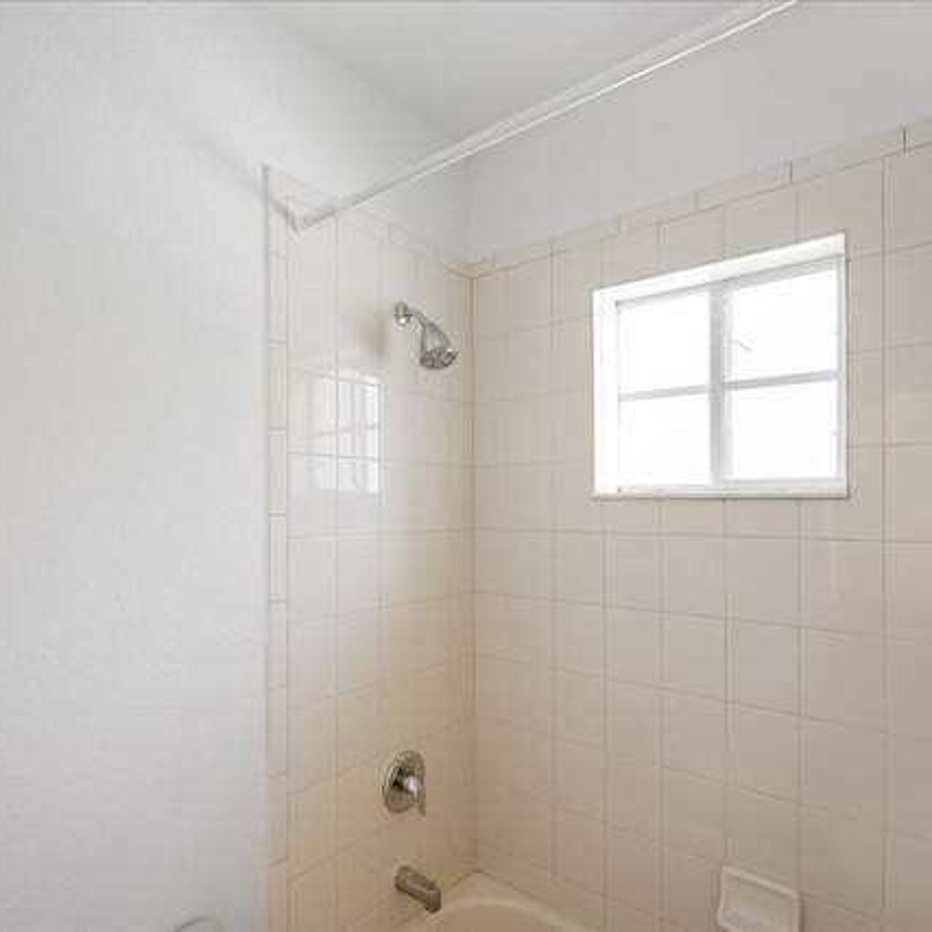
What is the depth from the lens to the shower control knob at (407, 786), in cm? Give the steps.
Edge pixels: (404, 750), (404, 813)
Actual size across the view: about 17.5 cm
Size in pixels = 813 - 750 = 63 px
Focal length: about 650 px
Distance = focal length * actual size / size in pixels = 650 * 17.5 / 63 = 180.6 cm
